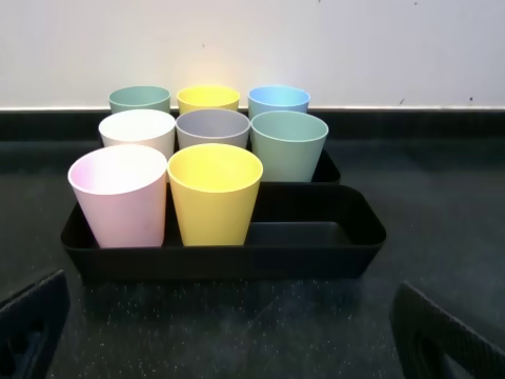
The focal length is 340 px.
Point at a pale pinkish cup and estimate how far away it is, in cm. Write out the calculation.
Position in the image: (118, 174)
Edge pixels: (117, 146), (120, 247)
Size in the image = √((120 - 117)² + (247 - 146)²) = 101 px
True size ≈ 8.4 cm
Depth = focal length · true size / size in the image = 340 · 8.4 / 101 = 28.3 cm
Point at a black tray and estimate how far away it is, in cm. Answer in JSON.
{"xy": [317, 232], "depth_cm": 33.3}
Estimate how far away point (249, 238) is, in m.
0.325
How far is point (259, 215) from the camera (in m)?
0.339
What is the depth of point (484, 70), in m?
0.464
